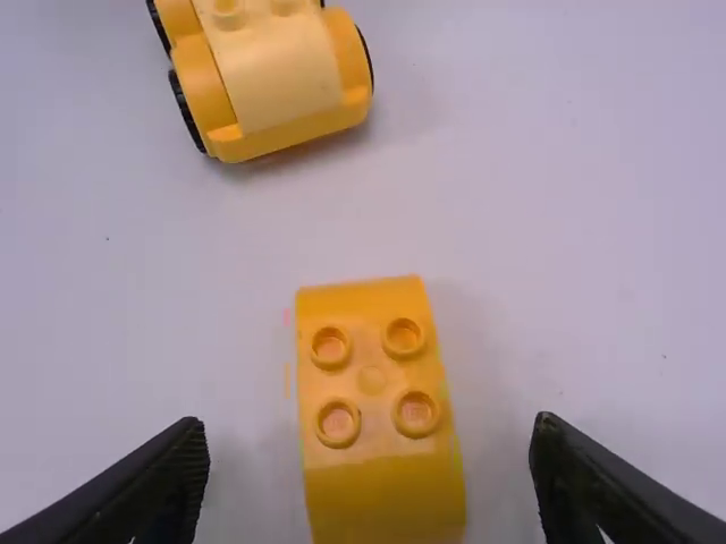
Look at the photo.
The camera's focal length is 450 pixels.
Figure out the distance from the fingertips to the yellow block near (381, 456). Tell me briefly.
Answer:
The gap is 0.012 metres.
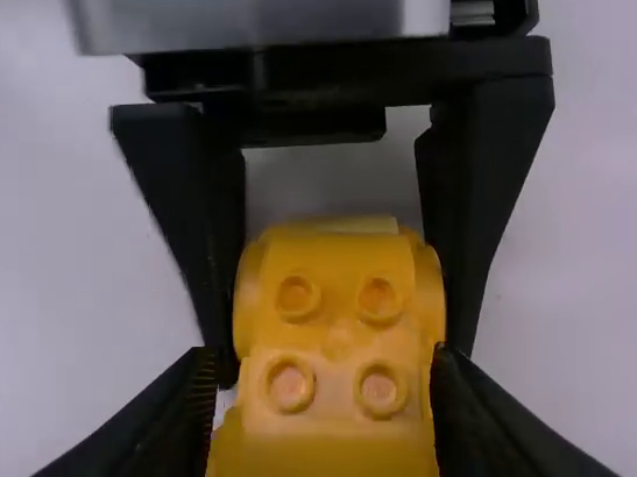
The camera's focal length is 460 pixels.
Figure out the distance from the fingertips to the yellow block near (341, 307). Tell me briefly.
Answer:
The gap is 0.016 metres.
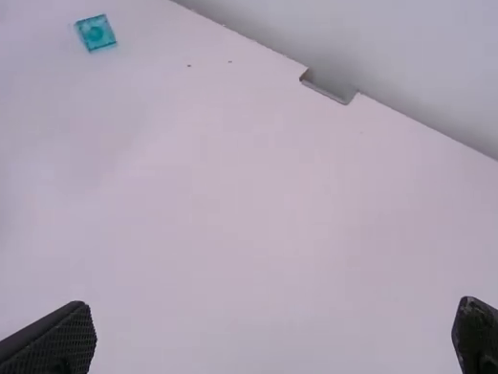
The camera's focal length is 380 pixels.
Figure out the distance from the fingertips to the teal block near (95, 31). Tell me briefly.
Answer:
The gap is 0.429 metres.
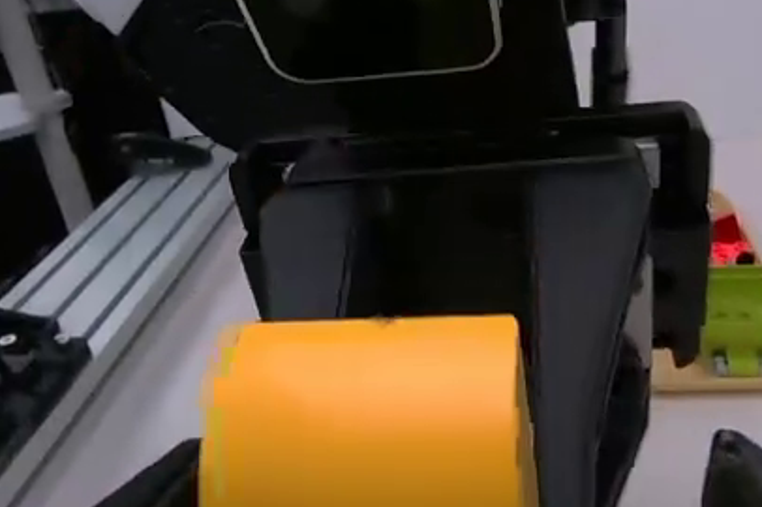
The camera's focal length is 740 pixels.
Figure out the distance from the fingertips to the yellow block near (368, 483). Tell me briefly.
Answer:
The gap is 0.027 metres.
